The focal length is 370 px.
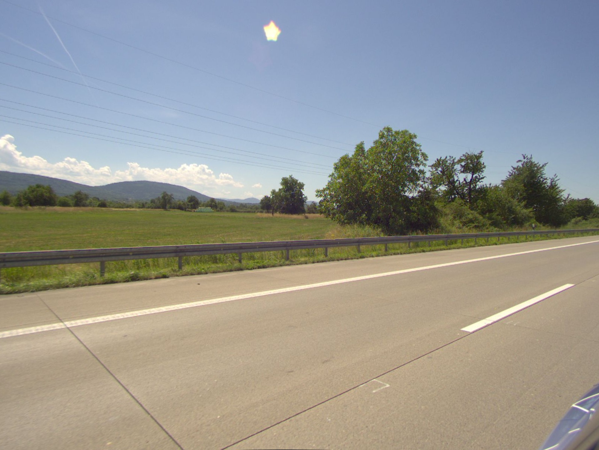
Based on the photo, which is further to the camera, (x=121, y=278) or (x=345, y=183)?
(x=345, y=183)

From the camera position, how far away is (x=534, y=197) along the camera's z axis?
6414 centimetres

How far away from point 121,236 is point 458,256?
29.4 meters

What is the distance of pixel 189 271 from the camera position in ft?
32.2

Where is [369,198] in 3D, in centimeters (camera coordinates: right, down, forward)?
(734, -264, 3915)

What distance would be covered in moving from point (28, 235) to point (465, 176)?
48.6m

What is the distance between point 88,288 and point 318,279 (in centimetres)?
509

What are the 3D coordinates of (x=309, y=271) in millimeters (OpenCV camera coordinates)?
(293, 1258, 10568)

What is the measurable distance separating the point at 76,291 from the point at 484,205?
53.7 metres

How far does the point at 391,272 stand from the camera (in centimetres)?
1048

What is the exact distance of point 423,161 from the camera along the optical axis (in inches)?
1389

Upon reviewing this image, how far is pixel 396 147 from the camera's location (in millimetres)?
38794

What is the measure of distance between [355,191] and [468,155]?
22.4 metres

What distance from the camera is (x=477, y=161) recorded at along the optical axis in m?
48.4

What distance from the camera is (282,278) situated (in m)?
9.20

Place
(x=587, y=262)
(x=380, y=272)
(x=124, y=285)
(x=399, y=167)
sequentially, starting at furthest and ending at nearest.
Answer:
(x=399, y=167) > (x=587, y=262) > (x=380, y=272) > (x=124, y=285)

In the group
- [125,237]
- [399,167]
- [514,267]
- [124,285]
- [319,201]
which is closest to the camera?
[124,285]

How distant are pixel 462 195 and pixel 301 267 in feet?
153

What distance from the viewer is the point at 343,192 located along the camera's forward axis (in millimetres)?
36228

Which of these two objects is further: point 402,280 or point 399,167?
point 399,167

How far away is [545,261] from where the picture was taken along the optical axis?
13.5 meters

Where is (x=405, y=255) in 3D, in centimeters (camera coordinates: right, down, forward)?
(437, 120, 1559)

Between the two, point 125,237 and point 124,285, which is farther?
point 125,237
